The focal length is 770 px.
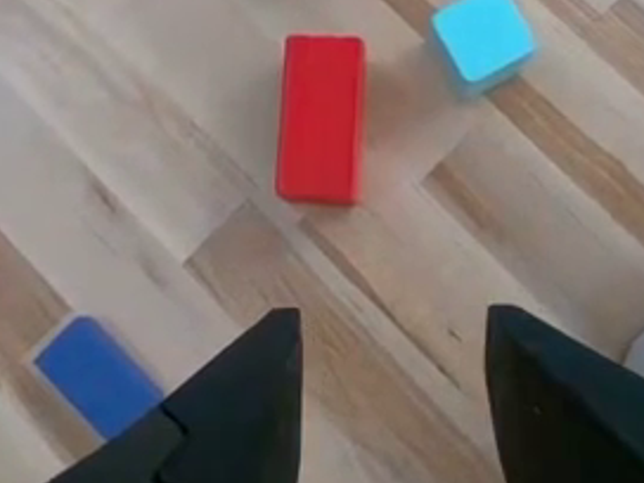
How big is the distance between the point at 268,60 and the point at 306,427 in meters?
0.149

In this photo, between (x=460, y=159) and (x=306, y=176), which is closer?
(x=306, y=176)

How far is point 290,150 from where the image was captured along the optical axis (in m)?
0.281

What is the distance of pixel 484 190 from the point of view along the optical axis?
305mm

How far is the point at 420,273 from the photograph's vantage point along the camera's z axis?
12.00 inches

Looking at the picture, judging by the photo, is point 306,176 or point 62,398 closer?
point 306,176

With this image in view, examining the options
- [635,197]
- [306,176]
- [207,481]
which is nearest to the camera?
[207,481]

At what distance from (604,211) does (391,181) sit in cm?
8.5

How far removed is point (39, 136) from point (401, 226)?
0.510 ft

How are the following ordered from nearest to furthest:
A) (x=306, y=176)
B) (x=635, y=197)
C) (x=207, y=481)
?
(x=207, y=481), (x=306, y=176), (x=635, y=197)

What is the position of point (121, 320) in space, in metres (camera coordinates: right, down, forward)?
(-0.081, 0.032, 0.312)

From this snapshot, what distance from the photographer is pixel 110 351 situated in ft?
0.984

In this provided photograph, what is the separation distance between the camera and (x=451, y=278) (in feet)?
0.997

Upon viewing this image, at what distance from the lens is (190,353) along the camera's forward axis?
0.309 meters

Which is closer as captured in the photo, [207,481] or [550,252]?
[207,481]

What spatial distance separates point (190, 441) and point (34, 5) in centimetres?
30.3

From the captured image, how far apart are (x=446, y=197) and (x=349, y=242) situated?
4.3cm

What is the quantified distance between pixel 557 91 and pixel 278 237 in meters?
0.127

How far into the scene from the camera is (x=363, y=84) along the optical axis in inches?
11.46

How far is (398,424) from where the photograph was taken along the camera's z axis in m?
0.301

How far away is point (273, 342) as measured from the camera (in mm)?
93

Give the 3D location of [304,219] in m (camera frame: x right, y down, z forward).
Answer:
(-0.007, -0.009, 0.310)

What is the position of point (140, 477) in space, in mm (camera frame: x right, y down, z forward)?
(-14, 19, 62)
